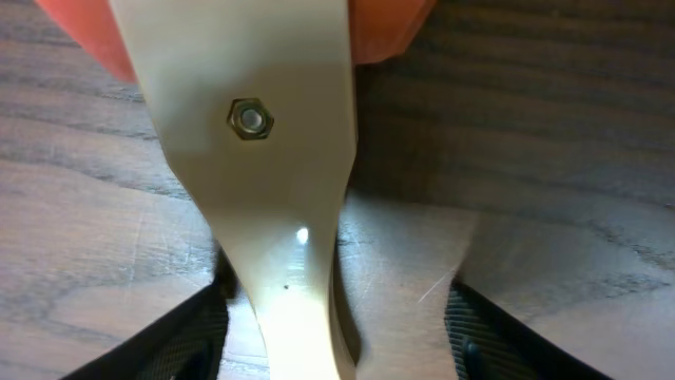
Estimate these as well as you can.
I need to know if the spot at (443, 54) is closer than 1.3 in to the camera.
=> No
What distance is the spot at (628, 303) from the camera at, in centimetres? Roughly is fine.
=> Somewhere near 9 cm.
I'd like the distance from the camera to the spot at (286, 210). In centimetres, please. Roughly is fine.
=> Close to 7 cm.
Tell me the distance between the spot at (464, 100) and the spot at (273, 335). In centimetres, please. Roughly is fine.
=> Somewhere around 7 cm.
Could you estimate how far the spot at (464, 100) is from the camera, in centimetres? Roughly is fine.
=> Approximately 7 cm.
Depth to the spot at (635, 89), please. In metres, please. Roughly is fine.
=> I'd say 0.07 m.
